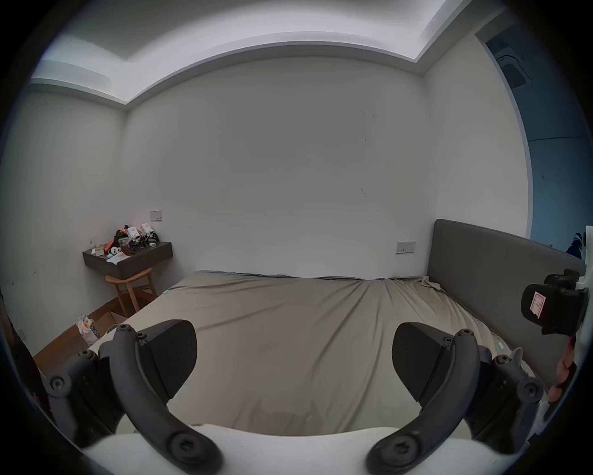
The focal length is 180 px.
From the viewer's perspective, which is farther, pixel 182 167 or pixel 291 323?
pixel 182 167

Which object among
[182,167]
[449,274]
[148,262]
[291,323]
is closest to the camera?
[291,323]

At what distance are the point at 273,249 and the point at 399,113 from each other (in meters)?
1.48

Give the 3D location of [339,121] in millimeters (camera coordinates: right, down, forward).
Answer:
(311, -841, 1064)

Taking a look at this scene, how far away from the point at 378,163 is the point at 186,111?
166.8cm

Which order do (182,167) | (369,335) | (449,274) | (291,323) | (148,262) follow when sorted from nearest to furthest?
(369,335)
(291,323)
(449,274)
(148,262)
(182,167)

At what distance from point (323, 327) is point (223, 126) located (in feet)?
4.97

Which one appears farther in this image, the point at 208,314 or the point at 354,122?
the point at 354,122

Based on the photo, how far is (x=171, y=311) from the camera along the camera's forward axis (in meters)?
0.75

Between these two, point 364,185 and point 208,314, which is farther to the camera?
point 364,185

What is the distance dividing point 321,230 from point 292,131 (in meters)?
0.75

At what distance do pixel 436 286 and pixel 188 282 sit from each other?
1.83 m

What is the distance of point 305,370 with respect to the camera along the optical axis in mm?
511

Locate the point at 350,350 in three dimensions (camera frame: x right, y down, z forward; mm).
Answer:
(217, 452, 596)

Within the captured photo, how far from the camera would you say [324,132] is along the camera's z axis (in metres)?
1.09

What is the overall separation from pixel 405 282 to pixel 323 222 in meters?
0.80

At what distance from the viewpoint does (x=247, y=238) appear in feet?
4.22

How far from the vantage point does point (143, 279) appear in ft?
3.65

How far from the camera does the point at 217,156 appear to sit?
3.837ft

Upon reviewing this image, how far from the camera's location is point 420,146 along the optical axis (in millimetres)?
1044

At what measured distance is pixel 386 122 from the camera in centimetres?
103.2

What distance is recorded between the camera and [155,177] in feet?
4.02

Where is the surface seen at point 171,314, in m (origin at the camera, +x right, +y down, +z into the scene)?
(-0.670, 0.411, 0.727)
